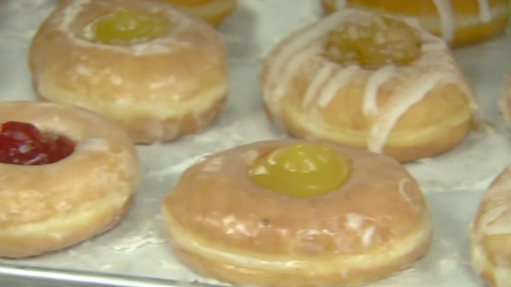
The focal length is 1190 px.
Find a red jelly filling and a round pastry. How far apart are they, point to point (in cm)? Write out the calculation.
Red jelly filling: pixel (29, 145), depth ≈ 47.9 cm
Round pastry: pixel (297, 217), depth ≈ 44.8 cm
Difference in the image plane ≈ 11.0 cm
Depth difference = 47.9 - 44.8 = 3.1 cm
Distance = √(difference in the image plane² + depth difference²) = √(11.0² + 3.1²) = 11.4 cm
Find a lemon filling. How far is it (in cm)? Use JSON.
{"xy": [301, 171], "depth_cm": 46.7}
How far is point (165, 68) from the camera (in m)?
0.540
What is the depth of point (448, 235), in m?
0.482
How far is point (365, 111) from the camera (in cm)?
52.2
